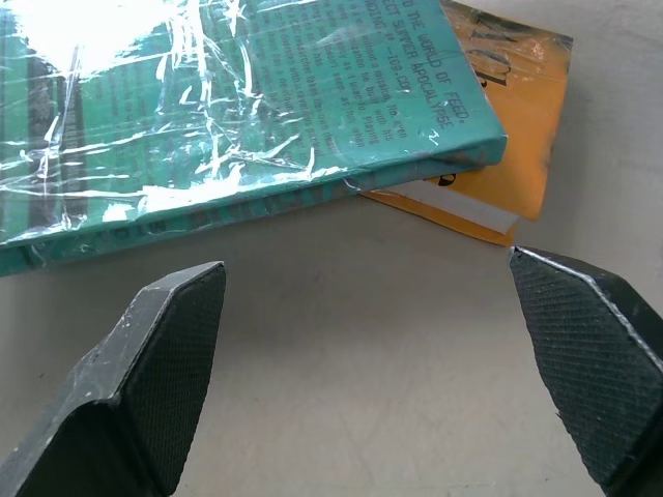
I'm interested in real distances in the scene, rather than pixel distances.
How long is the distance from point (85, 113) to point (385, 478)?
0.630 feet

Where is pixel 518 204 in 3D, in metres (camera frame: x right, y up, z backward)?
(0.087, 0.021, -0.191)

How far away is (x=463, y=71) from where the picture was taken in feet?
0.620

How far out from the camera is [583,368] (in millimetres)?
73

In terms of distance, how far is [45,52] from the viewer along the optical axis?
0.595 ft

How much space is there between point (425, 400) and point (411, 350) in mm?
21

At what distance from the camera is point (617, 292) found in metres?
0.070

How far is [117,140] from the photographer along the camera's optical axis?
0.166 m

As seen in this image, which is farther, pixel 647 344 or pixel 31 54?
pixel 31 54

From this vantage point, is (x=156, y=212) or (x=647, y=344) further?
(x=156, y=212)

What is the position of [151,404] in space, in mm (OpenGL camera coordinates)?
(-28, -24, -63)

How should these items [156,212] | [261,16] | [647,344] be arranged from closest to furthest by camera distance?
[647,344] → [156,212] → [261,16]

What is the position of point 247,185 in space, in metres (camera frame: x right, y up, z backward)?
(-0.033, 0.025, -0.160)

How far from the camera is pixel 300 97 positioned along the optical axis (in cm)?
18.1

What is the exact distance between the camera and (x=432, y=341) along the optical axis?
182mm

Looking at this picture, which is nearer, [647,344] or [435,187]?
[647,344]

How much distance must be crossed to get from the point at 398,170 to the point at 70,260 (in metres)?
0.139

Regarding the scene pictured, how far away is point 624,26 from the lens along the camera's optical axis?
11.55 inches

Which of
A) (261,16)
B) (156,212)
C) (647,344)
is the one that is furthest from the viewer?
(261,16)

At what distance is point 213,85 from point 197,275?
0.412 feet

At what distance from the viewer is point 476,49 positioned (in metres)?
0.241

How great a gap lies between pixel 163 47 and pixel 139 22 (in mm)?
20

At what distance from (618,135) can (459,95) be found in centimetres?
13.0
